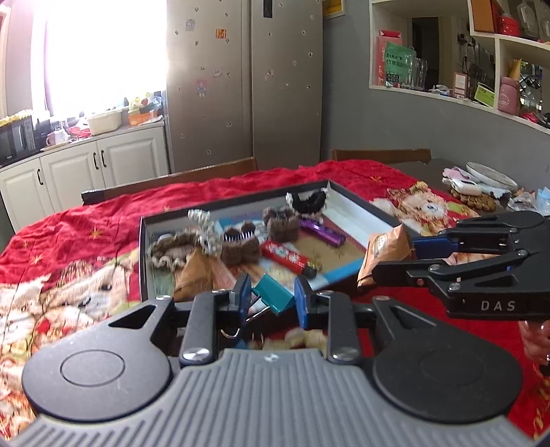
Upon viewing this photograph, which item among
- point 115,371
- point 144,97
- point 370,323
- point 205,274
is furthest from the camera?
point 144,97

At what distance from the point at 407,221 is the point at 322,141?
4.391 ft

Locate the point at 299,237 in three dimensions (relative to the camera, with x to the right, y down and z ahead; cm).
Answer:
(3.7, 2.5, 34.6)

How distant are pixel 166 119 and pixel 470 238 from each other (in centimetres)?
131.8

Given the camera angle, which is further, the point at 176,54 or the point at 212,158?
the point at 212,158

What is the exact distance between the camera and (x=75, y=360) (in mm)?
44

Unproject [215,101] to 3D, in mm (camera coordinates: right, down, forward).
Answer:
(-289, -596, 1183)

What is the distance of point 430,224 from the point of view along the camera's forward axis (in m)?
0.382

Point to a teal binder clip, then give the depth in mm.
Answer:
(273, 296), 142 mm

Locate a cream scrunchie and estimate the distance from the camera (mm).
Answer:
(306,339), 197 mm

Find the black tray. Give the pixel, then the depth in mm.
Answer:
(358, 220), 390 mm

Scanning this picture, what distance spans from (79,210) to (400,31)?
1650 millimetres

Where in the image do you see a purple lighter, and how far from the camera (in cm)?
(323, 236), 33.7 cm

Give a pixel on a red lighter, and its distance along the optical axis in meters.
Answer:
(284, 256), 0.292 meters

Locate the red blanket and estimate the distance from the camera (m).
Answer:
(86, 234), 0.345 m

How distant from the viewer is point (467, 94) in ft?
2.544

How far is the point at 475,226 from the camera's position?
0.165 metres

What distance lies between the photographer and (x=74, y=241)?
320mm

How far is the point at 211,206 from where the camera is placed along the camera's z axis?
37.1cm

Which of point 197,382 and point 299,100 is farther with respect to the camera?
point 299,100

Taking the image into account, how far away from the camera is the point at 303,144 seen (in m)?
1.509

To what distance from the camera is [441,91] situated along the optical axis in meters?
0.866

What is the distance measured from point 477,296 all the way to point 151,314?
0.500 feet
